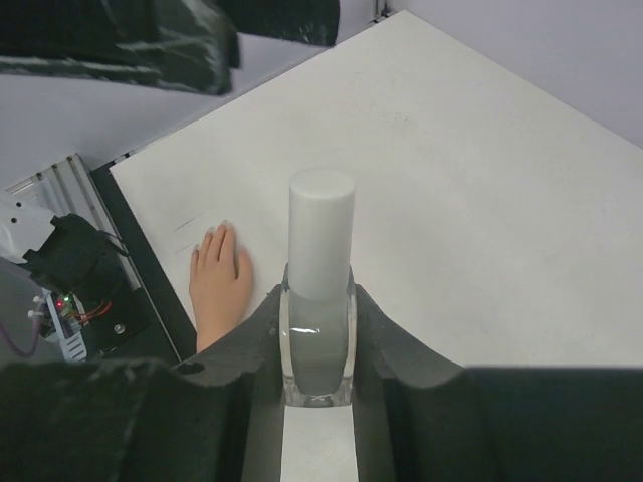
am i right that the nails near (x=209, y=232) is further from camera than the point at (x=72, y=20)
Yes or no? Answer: Yes
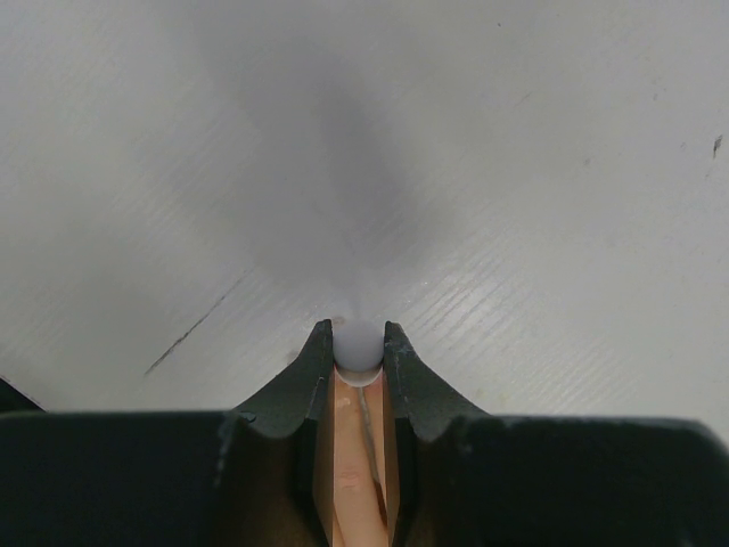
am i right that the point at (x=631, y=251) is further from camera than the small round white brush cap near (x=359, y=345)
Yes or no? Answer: Yes
